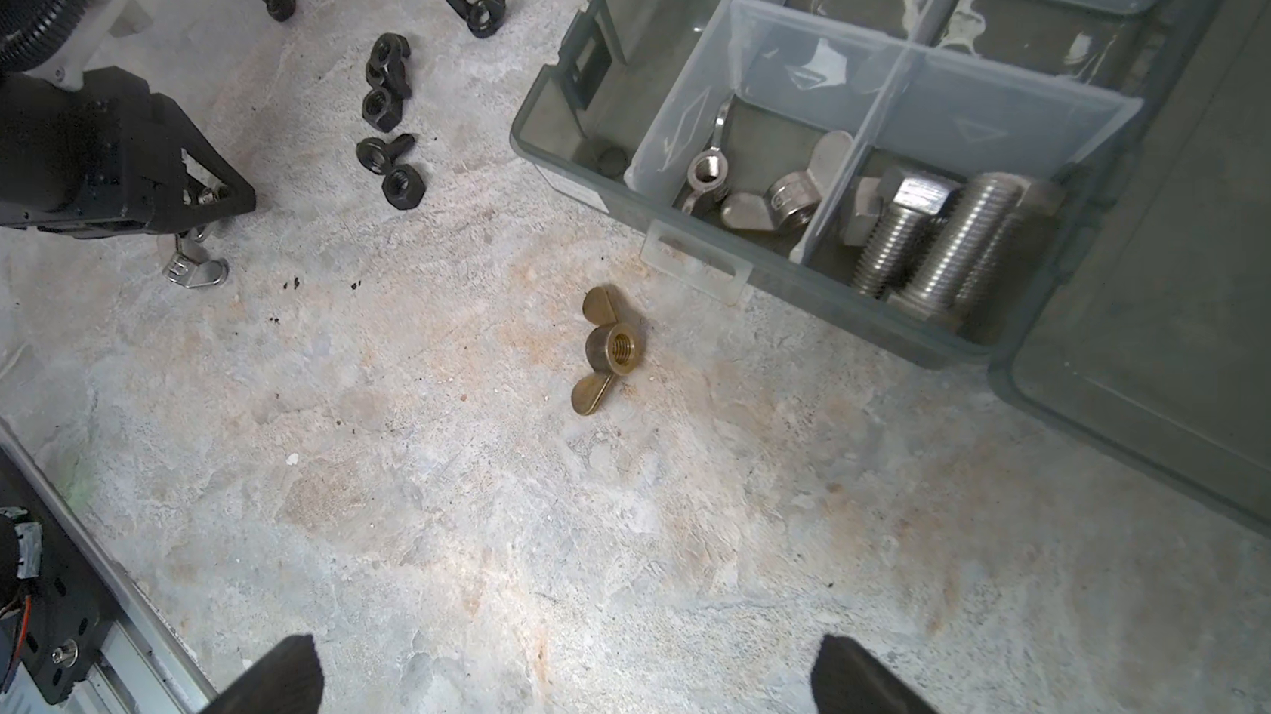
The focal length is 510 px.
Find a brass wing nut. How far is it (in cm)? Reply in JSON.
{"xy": [615, 346], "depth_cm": 22.9}
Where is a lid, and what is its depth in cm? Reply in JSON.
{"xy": [1159, 355], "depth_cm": 17.6}
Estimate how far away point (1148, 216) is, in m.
0.18
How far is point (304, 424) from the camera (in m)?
0.30
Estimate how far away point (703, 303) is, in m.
0.23
